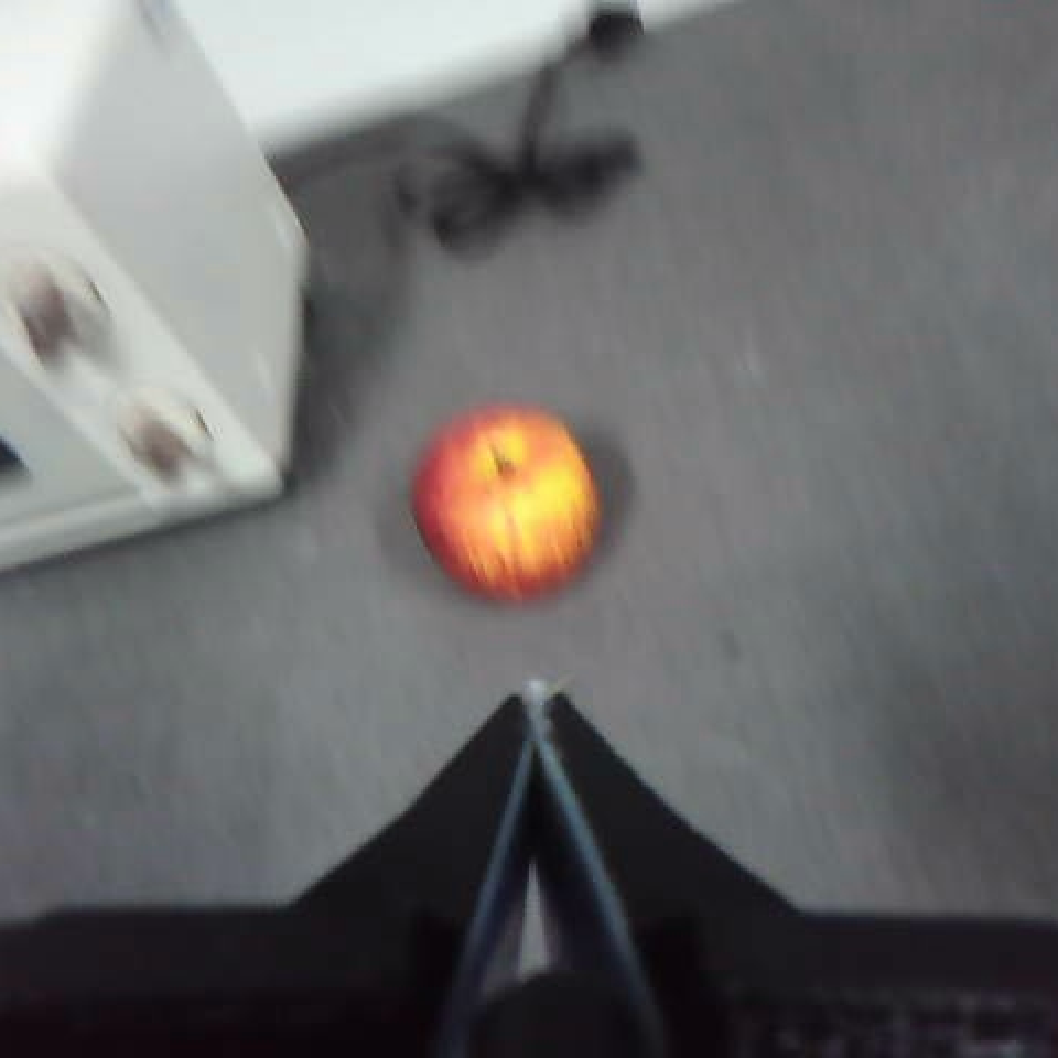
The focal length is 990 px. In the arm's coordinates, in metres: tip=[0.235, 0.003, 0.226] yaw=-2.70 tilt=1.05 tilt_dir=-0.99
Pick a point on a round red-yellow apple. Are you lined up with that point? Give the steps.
Round red-yellow apple: at (505, 490)
Going straight down, the gripper lands at: (699, 1046)
Gap right in the picture: about -0.050 m
Gap up in the picture: about 0.177 m
Picture right, in the arm's axes = (cos(yaw), sin(yaw)) = (cos(-2.70), sin(-2.70)) = (-0.904, -0.427)
Picture up, in the arm's axes = (-sin(yaw), cos(yaw)) = (0.427, -0.904)
Move = gap right * picture right + gap up * picture up = -0.050 * (-0.904, -0.427) + 0.177 * (0.427, -0.904) = (0.121, -0.139) m
New position = tip + move = (0.235, 0.003) + (0.121, -0.139) = (0.356, -0.136) m
Distance to move = sqrt(0.121^2 + (-0.139)^2) = 0.184 m
Lined up (within 0.02 m)? 0.184 >= 0.02, so no
